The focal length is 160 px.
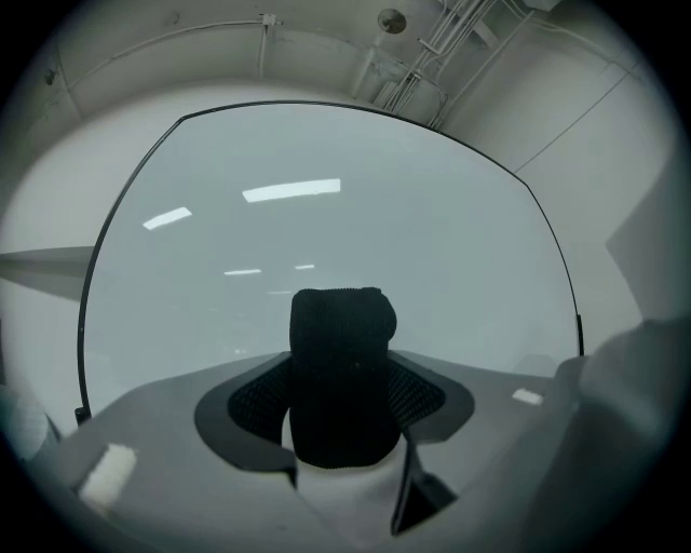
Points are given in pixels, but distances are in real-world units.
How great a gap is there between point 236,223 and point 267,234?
35mm

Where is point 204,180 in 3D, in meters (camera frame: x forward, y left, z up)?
(0.141, 0.167, 0.112)

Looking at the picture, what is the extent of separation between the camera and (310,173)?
169 millimetres

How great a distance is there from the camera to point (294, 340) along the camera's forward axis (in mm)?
87

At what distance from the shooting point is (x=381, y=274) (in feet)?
0.473

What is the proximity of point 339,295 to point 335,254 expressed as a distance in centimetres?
5.5

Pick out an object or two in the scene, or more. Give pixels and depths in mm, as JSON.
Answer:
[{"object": "board", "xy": [324, 205], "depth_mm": 157}, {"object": "eraser", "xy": [341, 367], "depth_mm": 86}]

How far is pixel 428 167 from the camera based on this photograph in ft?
0.734

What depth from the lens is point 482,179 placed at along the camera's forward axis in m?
0.271

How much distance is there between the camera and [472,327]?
0.146 m

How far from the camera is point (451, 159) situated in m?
0.264

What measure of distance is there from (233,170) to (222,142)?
8.7cm

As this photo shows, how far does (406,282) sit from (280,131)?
27.7 centimetres

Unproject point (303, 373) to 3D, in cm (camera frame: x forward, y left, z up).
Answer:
(8.5, 2.4, -5.8)

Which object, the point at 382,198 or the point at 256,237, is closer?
the point at 256,237

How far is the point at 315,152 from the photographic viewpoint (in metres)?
0.183

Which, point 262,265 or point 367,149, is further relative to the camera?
point 367,149

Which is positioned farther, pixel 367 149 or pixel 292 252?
pixel 367 149
